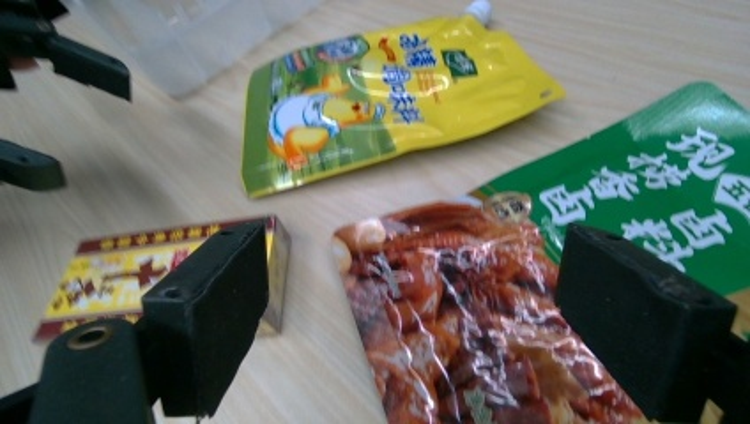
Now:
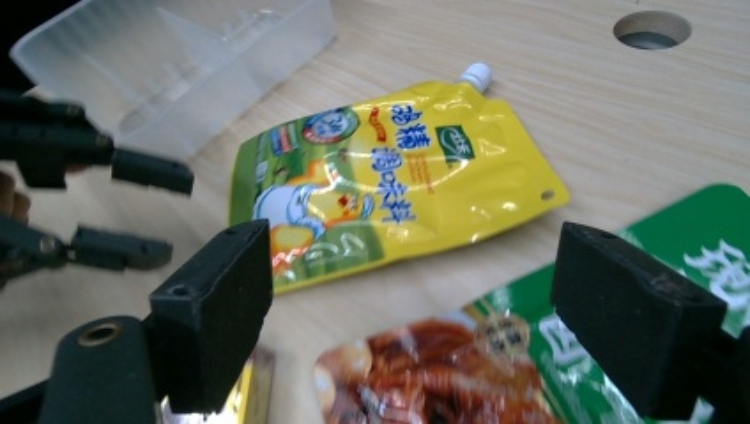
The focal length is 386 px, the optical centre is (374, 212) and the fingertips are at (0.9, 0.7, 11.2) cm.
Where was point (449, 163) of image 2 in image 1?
[455, 77]
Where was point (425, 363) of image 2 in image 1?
[435, 231]
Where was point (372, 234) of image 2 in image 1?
[384, 132]
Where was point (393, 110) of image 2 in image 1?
[401, 38]
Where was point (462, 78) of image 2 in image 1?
[466, 11]
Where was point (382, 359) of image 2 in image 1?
[395, 232]
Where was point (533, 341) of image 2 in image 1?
[534, 209]
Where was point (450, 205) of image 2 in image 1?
[455, 109]
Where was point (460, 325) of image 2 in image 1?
[467, 205]
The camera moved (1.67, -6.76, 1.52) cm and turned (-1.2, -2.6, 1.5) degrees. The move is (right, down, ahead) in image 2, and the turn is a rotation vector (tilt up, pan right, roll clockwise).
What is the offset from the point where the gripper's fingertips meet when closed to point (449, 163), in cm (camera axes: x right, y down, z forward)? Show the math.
In image 1: (455, 77)
Lens distortion: small
Without the rotation = (455, 77) rotated by (1.2, 2.6, -1.5) degrees = (470, 64)
Disparity in y = 64 - 163 = -99 px
Pixels from centre = 64 - 212 = -148 px
Depth = (focal length · move down - pixels from centre · move ahead) / disparity = (386 · (-6.76) - (-148) · 1.52) / (-99) = (-2609.36 - (-224.96)) / (-99) = -2384.4 / (-99) = 24.1 cm
Right of the camera = (x - centre x) · depth / focal length = (449 - 374) · 24.1 / 386 = 4.7 cm
Down from the camera = (y - centre y) · depth / focal length = (163 - 212) · 24.1 / 386 = -3.1 cm
Offset = (right, down, depth) - fingertips = (4.7, -3.1, 24.1) - (0.9, 0.7, 11.2) = (3.8, -3.8, 12.9) cm
Between the fingers? no
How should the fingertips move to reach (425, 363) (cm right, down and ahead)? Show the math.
In image 1: (435, 231)
Lens distortion: small
Without the rotation = (435, 231) rotated by (1.2, 2.6, -1.5) degrees = (453, 221)
Disparity in y = 221 - 363 = -142 px
Pixels from centre = 221 - 212 = 9 px
Depth = (focal length · move down - pixels from centre · move ahead) / disparity = (386 · (-6.76) - 9 · 1.52) / (-142) = (-2609.36 - 13.68) / (-142) = -2623.04 / (-142) = 18.5 cm
Right of the camera = (x - centre x) · depth / focal length = (425 - 374) · 18.5 / 386 = 2.4 cm
Down from the camera = (y - centre y) · depth / focal length = (363 - 212) · 18.5 / 386 = 7.2 cm
Offset = (right, down, depth) - fingertips = (2.4, 7.2, 18.5) - (0.9, 0.7, 11.2) = (1.5, 6.5, 7.3) cm
Between the fingers? no
